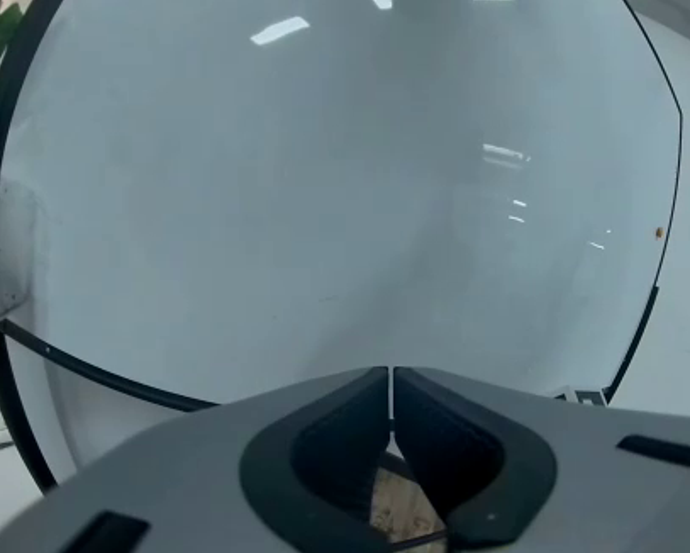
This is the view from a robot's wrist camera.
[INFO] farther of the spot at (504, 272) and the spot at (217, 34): The spot at (504, 272).
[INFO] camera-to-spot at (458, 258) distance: 229 mm.
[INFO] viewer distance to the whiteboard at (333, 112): 172 mm.
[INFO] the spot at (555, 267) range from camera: 264 mm.
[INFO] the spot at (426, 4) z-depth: 144 mm.
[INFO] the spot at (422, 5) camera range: 145 mm.
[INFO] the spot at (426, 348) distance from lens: 255 mm.
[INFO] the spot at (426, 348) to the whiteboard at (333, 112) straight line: 236 mm.
